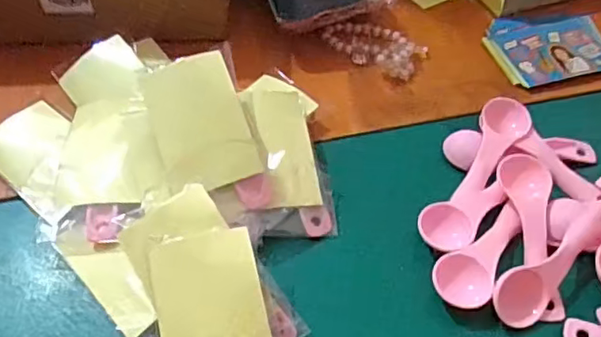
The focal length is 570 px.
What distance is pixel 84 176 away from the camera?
0.376m

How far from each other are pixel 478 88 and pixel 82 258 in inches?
12.73

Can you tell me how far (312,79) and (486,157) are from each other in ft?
0.503

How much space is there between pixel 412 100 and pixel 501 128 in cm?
7.2

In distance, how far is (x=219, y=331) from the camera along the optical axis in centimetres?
31.2

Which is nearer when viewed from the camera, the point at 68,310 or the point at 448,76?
the point at 68,310

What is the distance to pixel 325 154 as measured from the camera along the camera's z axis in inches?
16.78

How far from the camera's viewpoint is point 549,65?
479 millimetres

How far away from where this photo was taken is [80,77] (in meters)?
0.438

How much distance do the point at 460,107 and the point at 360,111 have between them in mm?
78

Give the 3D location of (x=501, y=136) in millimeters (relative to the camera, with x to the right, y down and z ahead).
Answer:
(148, -24, 419)

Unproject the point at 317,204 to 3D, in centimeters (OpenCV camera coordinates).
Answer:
(1.2, 2.4, 38.3)

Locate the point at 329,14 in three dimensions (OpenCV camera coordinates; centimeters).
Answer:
(2.4, -12.7, 47.0)

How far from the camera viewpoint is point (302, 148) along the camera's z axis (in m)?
0.397

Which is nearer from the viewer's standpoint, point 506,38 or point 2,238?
point 2,238

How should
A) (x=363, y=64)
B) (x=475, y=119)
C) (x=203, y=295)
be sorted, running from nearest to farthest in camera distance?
(x=203, y=295)
(x=475, y=119)
(x=363, y=64)

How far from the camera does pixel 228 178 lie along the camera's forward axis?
0.368 meters

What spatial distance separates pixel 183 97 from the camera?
1.240 feet

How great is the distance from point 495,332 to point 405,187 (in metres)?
0.116

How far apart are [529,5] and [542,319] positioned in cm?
31.1

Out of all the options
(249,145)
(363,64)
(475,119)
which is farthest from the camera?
(363,64)

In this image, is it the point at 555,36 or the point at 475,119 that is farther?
the point at 555,36

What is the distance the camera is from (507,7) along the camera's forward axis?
0.525m
